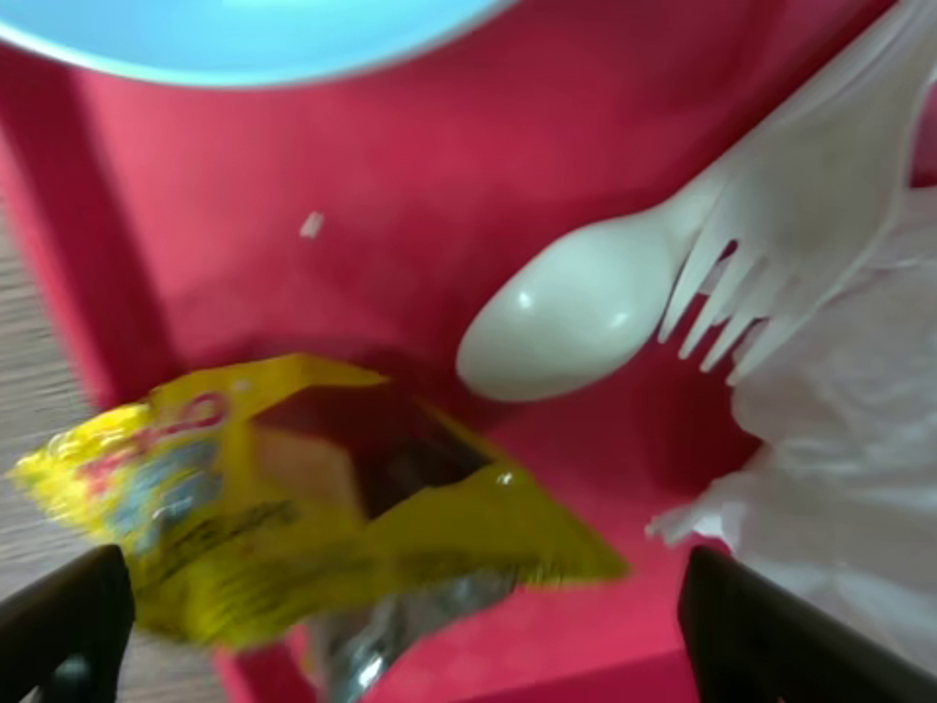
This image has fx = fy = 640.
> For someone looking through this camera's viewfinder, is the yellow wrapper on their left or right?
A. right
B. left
B.
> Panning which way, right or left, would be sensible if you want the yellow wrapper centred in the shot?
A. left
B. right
A.
